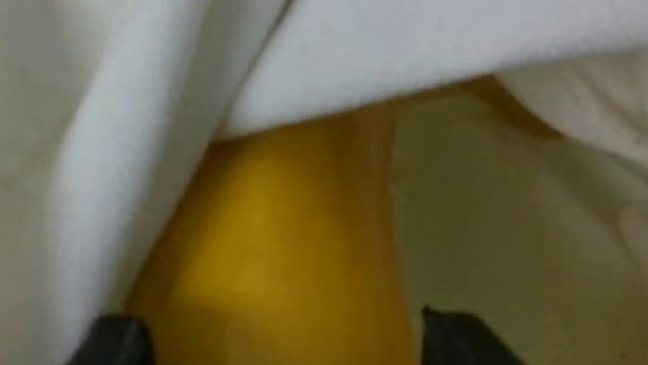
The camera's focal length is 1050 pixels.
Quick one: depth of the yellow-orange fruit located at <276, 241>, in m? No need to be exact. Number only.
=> 0.12
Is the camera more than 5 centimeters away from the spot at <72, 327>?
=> yes
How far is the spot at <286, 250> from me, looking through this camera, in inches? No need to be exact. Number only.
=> 5
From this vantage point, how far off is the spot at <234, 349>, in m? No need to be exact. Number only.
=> 0.11
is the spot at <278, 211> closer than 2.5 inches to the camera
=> no
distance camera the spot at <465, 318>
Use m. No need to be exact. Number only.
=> 0.12
